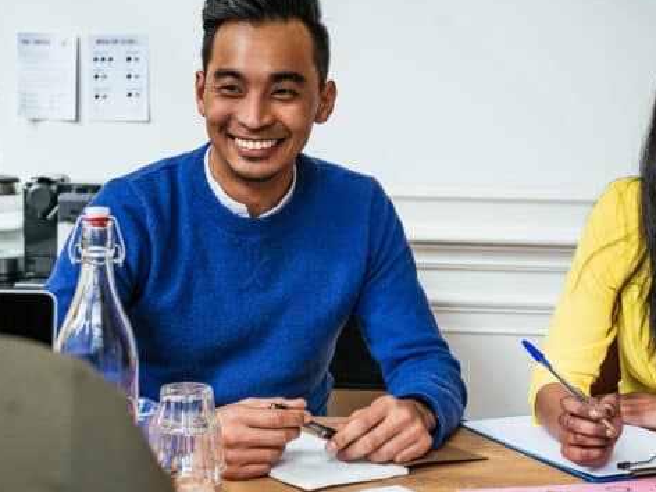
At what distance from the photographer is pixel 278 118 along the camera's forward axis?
6.34 feet

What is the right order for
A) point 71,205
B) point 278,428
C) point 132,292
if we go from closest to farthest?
1. point 278,428
2. point 132,292
3. point 71,205

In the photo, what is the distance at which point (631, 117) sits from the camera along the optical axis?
9.99ft

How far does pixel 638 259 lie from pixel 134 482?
5.27ft

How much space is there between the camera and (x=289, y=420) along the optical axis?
1.37 metres

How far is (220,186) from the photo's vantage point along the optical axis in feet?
6.45

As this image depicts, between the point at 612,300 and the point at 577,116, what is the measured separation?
1104 millimetres

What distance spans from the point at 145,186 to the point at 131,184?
3 centimetres

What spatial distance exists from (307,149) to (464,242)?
20.3 inches

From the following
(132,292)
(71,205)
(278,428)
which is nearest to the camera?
(278,428)

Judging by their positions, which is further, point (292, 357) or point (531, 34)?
point (531, 34)

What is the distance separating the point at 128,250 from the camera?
188 cm

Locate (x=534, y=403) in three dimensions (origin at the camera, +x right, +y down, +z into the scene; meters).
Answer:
(0.34, 0.26, 1.76)

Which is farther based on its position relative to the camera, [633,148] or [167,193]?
[633,148]

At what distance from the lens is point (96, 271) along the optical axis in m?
1.30

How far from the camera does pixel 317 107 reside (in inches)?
81.2

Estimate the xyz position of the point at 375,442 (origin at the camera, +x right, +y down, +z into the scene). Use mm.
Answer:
(63, 259, 1420)

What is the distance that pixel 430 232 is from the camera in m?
3.06

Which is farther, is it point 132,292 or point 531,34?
point 531,34

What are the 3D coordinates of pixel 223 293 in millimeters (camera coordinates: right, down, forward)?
(-188, 86, 1921)

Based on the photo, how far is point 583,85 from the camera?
3039mm

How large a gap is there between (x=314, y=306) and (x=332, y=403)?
558 mm

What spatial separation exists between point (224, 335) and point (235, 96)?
0.43 m
